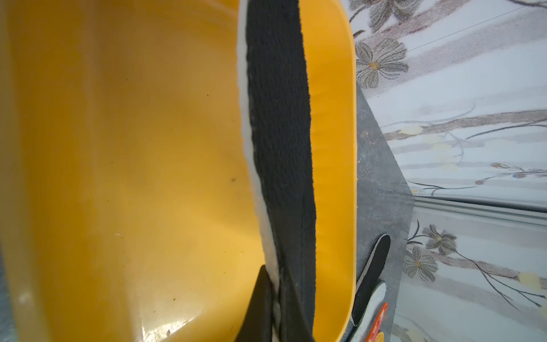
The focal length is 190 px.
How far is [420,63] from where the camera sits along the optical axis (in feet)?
1.104

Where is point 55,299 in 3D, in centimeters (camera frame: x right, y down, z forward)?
(-13.7, 7.4, 11.6)

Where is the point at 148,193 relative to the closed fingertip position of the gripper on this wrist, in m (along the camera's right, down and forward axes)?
(-0.097, -0.034, 0.046)

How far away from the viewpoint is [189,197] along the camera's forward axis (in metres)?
0.161

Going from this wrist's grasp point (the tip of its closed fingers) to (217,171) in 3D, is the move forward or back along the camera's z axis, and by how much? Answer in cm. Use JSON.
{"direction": "forward", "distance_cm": 8.2}

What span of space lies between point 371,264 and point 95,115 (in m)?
0.522

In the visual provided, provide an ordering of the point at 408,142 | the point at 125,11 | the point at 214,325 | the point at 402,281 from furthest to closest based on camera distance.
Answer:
the point at 402,281
the point at 408,142
the point at 214,325
the point at 125,11

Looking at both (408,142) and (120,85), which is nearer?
(120,85)

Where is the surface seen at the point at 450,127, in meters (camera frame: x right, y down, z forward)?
(0.392, -0.089, 0.433)

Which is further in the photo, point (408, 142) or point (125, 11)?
point (408, 142)

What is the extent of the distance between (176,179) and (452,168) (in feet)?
2.316

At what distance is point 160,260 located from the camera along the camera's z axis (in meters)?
0.150

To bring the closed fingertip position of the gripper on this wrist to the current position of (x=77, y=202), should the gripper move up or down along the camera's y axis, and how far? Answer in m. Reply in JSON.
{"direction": "up", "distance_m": 0.031}

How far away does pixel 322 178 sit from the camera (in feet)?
0.806

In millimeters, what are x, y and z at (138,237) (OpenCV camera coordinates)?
(-103, 47, 140)

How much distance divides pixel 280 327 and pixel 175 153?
0.441 feet

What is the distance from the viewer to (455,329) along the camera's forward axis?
56.8cm

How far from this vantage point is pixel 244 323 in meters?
0.062

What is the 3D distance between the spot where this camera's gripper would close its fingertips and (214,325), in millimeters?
143

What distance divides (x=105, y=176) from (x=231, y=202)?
9.7 centimetres

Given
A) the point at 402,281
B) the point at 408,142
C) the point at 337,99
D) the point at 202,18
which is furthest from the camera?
the point at 402,281

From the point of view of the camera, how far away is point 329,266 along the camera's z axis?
25.3 centimetres

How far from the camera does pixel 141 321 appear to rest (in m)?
0.144

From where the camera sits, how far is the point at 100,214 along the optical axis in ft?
0.414

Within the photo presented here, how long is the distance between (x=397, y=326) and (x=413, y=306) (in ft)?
0.278

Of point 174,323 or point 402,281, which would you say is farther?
point 402,281

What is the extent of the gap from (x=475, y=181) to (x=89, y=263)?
0.832 m
